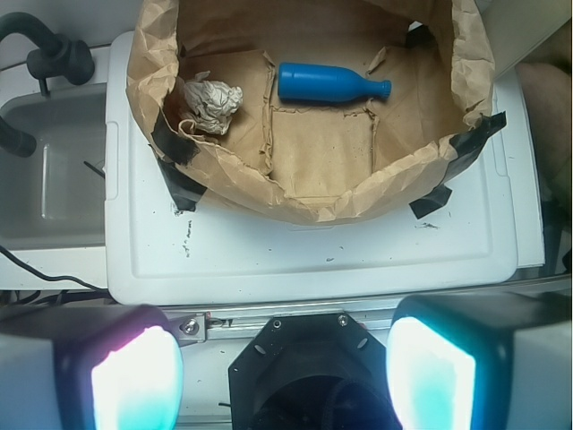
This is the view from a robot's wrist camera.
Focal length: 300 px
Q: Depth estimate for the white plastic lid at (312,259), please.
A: The white plastic lid at (312,259) sits about 0.303 m away.
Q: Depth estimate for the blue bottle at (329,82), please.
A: The blue bottle at (329,82) sits about 0.291 m away.
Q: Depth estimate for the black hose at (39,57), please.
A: The black hose at (39,57) sits about 0.291 m away.
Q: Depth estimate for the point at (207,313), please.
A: The point at (207,313) sits about 0.300 m away.
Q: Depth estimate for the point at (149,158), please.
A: The point at (149,158) sits about 0.312 m away.
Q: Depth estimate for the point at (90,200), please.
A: The point at (90,200) sits about 0.319 m away.
